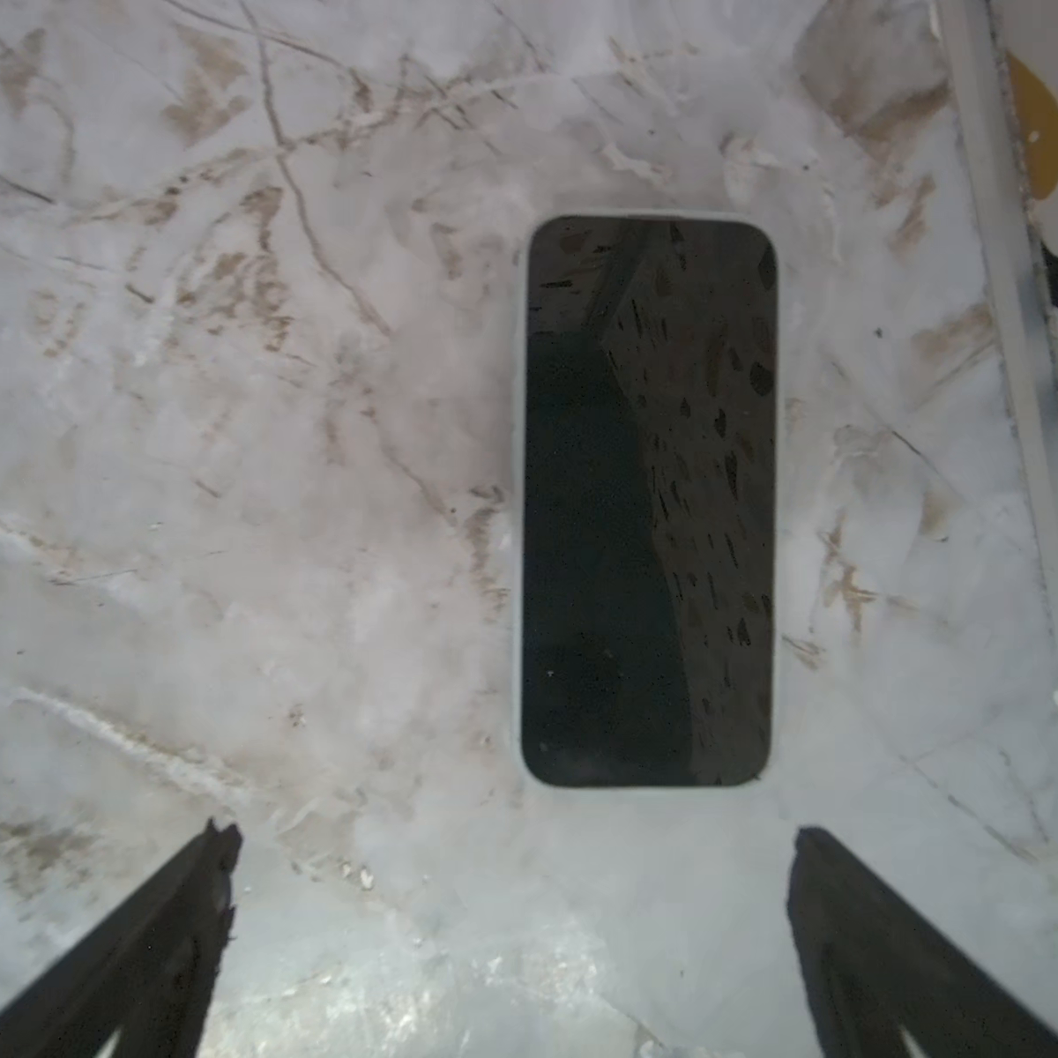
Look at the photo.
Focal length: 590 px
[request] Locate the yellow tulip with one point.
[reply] The camera can't see the yellow tulip from here.
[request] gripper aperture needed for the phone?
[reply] Probably around 0.07 m.
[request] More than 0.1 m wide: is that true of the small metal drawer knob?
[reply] This image doesn't seem to have a small metal drawer knob in it.
